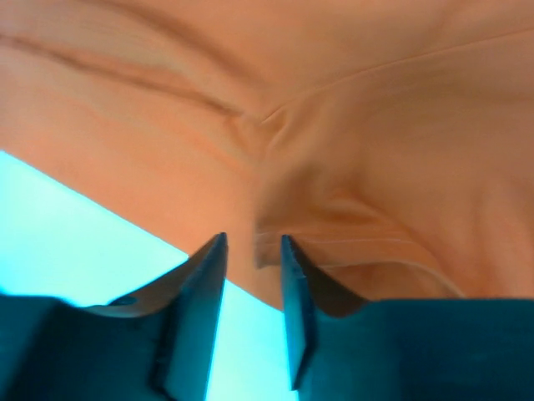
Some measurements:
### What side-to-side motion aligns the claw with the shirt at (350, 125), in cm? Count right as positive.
+4.3

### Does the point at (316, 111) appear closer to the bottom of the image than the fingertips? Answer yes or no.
no

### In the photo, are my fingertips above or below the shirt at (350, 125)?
below

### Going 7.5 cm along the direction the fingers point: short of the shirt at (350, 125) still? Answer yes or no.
no

